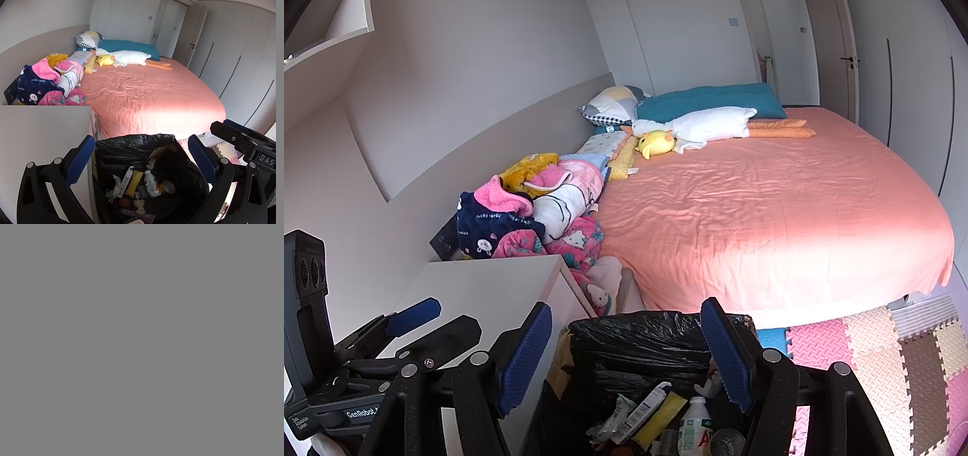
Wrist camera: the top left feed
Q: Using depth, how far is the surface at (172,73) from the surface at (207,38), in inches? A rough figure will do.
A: 59
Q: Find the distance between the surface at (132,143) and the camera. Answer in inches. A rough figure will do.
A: 17
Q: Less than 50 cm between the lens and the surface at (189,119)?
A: no
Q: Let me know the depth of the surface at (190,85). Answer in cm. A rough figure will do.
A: 130
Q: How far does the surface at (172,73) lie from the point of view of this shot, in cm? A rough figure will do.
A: 148
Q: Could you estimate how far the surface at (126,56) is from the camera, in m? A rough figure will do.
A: 1.37
